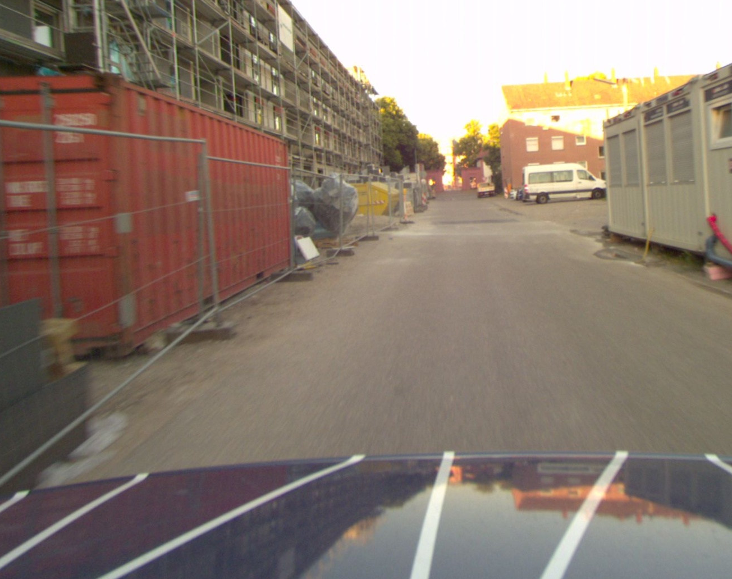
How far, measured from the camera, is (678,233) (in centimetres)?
814

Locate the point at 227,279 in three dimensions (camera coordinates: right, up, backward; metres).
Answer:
(-1.86, 0.19, -7.61)

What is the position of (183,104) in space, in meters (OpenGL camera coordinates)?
(-5.87, 6.12, -17.13)

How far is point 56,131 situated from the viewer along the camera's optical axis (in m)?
4.93

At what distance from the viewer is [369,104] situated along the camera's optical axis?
53.0 m

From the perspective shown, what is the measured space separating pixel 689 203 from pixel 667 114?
5.54 feet

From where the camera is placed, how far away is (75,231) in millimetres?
5153

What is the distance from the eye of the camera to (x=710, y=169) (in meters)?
6.71

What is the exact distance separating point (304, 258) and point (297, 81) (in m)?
23.7

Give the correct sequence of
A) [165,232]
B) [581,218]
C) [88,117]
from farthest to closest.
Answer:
[581,218], [165,232], [88,117]

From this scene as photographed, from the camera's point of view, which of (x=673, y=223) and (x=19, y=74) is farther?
(x=19, y=74)

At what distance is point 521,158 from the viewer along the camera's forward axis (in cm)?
5184

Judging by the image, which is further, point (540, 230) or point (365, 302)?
point (540, 230)

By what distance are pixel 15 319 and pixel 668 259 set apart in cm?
1003

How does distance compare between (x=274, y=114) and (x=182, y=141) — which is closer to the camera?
(x=182, y=141)

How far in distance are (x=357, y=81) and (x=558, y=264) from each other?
147ft

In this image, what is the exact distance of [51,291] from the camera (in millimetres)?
5224

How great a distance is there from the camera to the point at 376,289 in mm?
8741

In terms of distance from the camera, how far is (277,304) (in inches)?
322

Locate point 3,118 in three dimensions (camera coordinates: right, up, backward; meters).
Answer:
(-3.16, 1.56, -4.93)

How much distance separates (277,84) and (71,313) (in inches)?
1066

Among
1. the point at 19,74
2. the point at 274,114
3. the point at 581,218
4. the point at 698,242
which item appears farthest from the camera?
the point at 274,114

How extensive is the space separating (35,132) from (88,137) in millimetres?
449
